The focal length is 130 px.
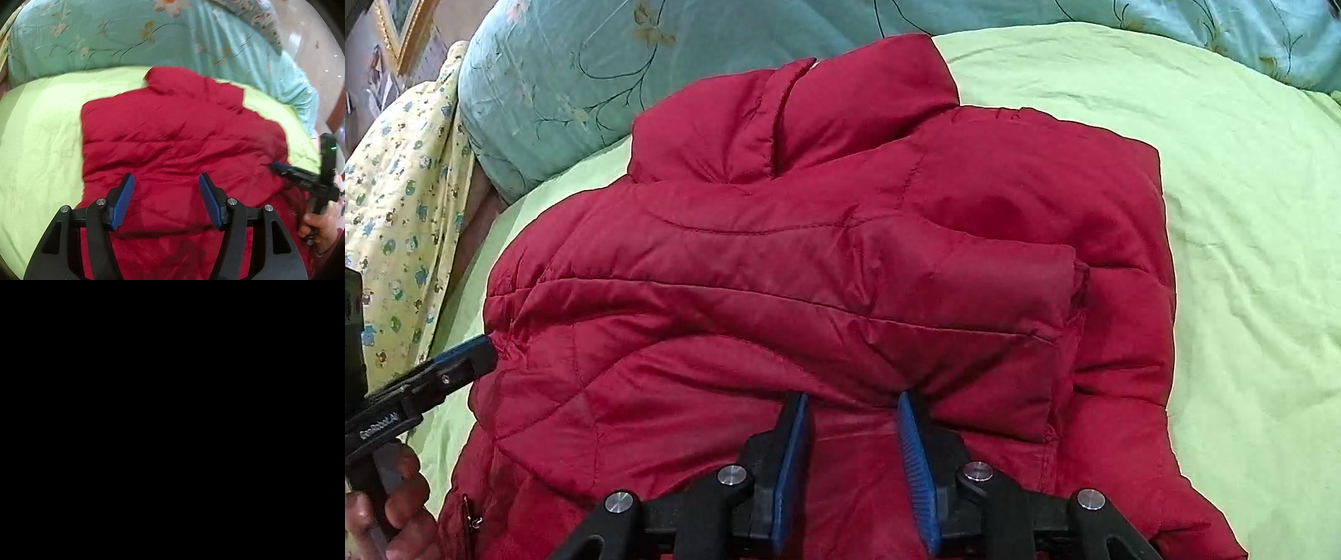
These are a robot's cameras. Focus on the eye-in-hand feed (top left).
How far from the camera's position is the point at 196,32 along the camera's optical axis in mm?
265

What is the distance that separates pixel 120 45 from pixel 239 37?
380 millimetres

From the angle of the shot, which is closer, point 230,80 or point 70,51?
point 70,51

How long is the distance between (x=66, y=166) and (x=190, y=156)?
183 mm

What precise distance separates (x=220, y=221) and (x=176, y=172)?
0.279 feet

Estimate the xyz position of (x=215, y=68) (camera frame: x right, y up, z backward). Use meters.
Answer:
(0.157, 0.234, -0.360)

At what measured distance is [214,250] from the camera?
92 millimetres

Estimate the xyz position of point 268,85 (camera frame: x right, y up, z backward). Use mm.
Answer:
(484, 265, -451)

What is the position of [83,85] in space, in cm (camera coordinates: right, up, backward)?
(-20.3, 13.5, -25.4)

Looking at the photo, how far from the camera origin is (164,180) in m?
0.137

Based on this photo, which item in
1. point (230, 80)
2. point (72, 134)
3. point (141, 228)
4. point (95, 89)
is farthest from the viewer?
point (230, 80)

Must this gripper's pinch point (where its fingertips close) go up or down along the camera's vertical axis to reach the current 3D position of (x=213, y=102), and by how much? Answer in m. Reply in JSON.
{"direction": "up", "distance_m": 0.113}

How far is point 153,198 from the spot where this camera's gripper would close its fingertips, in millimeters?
27

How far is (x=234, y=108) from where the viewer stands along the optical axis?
0.260 metres

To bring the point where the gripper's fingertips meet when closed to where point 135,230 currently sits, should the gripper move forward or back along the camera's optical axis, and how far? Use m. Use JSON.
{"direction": "back", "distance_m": 0.029}

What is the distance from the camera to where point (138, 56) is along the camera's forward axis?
1.015 feet

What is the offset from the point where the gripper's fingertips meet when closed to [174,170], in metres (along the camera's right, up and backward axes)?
(0.009, 0.002, -0.013)

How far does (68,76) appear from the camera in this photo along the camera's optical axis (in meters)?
0.258

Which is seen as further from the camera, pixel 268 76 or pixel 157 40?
pixel 268 76

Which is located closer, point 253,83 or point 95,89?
point 95,89

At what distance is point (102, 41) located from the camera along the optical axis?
23.9 cm

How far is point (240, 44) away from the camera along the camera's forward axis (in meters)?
0.311

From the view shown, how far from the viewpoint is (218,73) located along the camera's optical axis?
1.242 feet

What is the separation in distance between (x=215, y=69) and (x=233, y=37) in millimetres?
139

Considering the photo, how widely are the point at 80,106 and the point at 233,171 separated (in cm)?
29.3

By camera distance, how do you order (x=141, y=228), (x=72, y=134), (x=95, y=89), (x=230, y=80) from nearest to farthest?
(x=141, y=228), (x=72, y=134), (x=95, y=89), (x=230, y=80)

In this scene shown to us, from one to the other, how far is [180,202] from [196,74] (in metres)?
0.264
